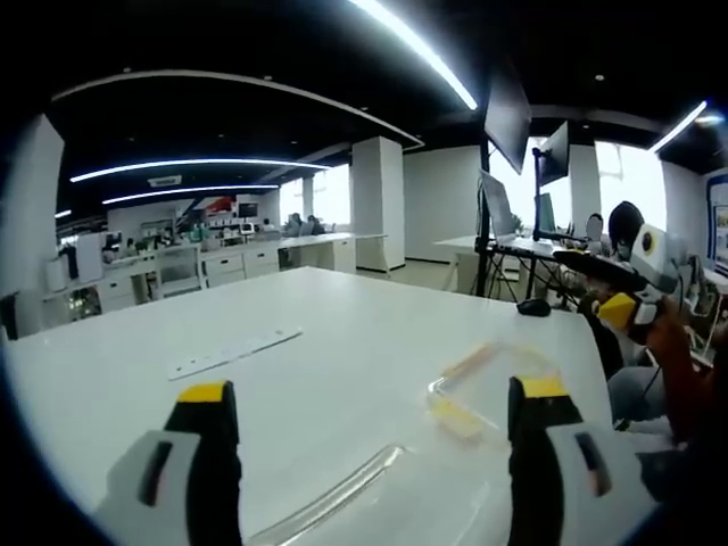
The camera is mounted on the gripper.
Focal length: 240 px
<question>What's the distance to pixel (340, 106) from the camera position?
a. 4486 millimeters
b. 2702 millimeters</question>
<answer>b</answer>
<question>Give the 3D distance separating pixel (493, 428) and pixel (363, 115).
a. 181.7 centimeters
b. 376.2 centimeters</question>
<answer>b</answer>
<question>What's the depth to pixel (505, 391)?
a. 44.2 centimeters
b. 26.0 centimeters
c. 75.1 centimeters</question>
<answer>b</answer>
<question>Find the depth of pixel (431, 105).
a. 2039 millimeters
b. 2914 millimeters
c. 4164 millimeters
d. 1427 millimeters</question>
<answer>b</answer>
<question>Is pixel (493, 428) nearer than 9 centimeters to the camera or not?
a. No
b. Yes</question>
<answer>a</answer>
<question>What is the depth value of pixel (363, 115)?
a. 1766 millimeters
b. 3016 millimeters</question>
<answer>b</answer>
